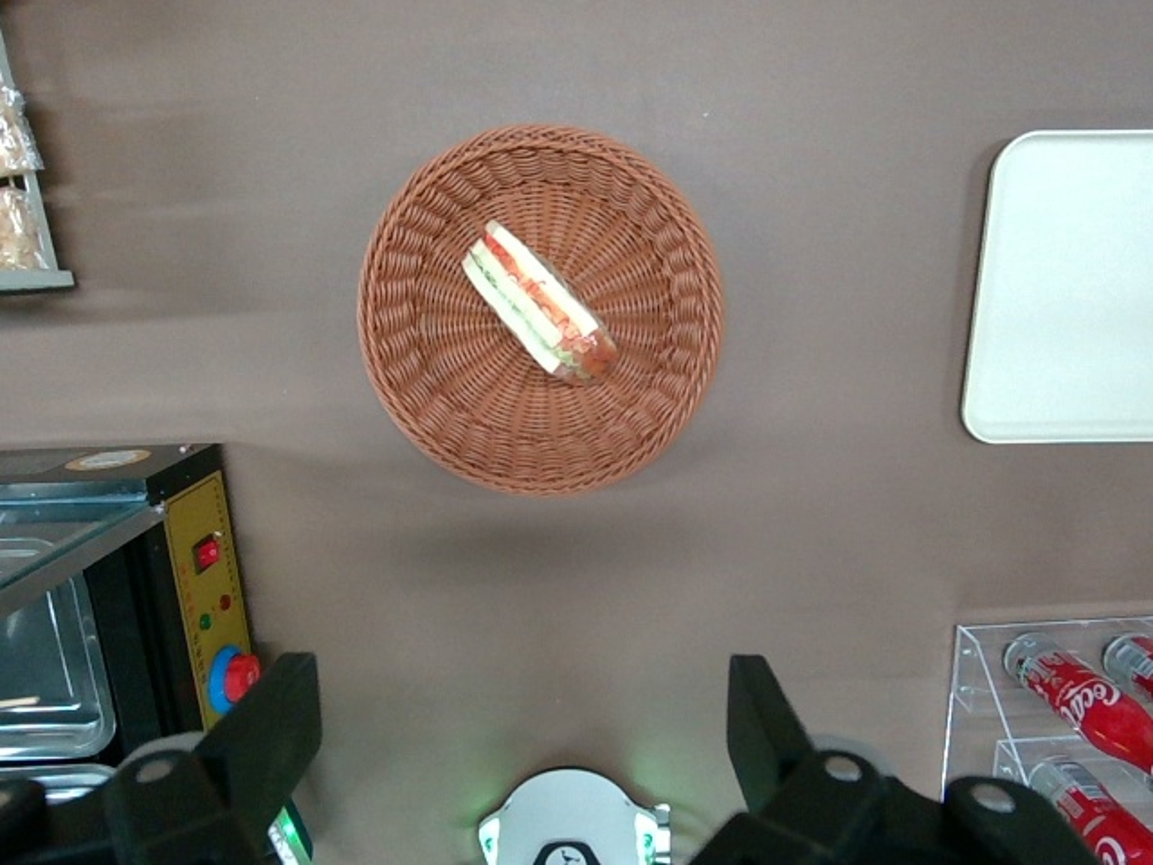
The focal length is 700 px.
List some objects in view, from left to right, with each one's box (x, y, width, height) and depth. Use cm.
gray rack: [0, 32, 74, 262], 56.9 cm
clear plastic bin: [0, 577, 115, 185], 57.2 cm
brown wicker basket: [359, 126, 363, 370], 60.9 cm
wrapped bread: [463, 220, 157, 166], 49.3 cm
clear plastic bin: [942, 618, 211, 206], 71.1 cm
white tray: [962, 132, 191, 311], 61.6 cm
red soda bottle: [1003, 633, 150, 140], 56.5 cm
red soda bottle: [1029, 757, 124, 108], 55.6 cm

